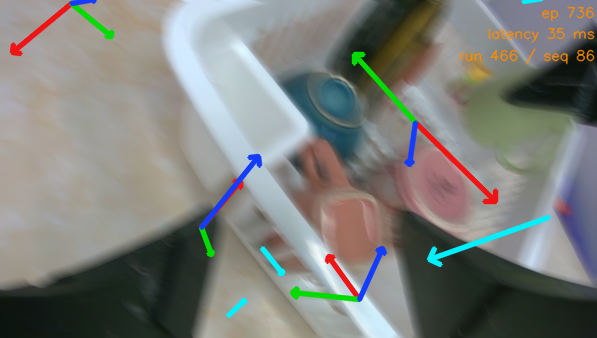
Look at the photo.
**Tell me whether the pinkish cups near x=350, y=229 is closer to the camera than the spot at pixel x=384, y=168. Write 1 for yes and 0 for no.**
1

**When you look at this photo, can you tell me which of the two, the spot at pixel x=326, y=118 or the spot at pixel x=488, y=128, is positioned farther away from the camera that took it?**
The spot at pixel x=488, y=128.

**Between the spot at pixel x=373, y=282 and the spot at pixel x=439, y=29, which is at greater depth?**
The spot at pixel x=439, y=29.

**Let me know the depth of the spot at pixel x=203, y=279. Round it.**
13 centimeters.

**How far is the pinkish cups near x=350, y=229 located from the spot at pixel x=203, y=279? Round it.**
11 centimeters.

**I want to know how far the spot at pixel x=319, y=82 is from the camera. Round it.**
33 centimeters.

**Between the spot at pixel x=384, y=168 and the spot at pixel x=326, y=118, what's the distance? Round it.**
7 centimeters.

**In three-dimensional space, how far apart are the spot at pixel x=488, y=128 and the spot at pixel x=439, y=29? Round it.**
17 centimeters.

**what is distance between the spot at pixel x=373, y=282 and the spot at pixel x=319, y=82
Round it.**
20 centimeters.

